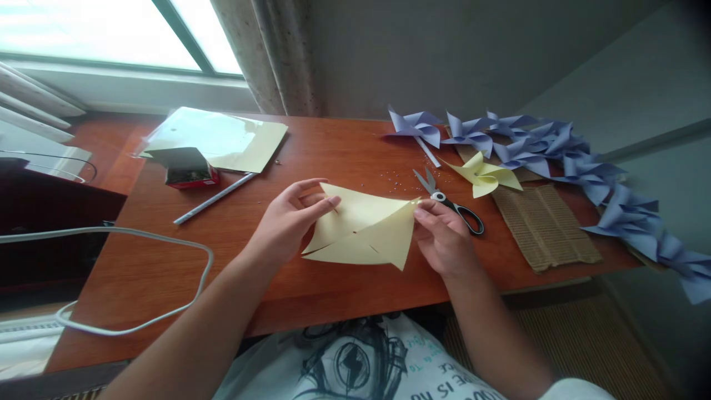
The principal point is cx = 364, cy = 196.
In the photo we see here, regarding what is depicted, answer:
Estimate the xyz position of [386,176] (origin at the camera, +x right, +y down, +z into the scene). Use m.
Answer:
(0.044, -0.054, 0.350)

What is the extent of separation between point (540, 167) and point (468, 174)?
18.9 centimetres

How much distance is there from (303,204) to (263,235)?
0.074m

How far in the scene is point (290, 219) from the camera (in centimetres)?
19.1

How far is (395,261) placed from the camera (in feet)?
0.789

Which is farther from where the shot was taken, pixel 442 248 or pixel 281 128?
pixel 281 128

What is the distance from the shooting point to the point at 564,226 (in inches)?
14.71

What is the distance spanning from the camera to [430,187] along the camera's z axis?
0.347m

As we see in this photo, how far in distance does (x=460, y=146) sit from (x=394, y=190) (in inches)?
9.75

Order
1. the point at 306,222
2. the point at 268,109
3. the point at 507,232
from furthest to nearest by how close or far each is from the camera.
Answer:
the point at 268,109 → the point at 507,232 → the point at 306,222

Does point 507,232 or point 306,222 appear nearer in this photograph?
point 306,222

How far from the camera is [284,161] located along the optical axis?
1.077ft

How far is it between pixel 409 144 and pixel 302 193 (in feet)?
0.959

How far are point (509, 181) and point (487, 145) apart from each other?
5.01 inches

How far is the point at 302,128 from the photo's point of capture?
36.9 cm

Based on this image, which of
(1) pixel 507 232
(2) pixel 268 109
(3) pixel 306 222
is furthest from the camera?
(2) pixel 268 109

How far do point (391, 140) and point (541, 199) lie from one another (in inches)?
15.01

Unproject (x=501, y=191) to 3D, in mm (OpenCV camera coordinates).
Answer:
(294, -15, 379)

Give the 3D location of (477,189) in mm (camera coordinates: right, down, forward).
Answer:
(223, -19, 347)

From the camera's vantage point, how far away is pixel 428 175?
35.9cm

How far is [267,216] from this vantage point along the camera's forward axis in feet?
0.658

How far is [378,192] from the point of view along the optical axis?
32.9 cm
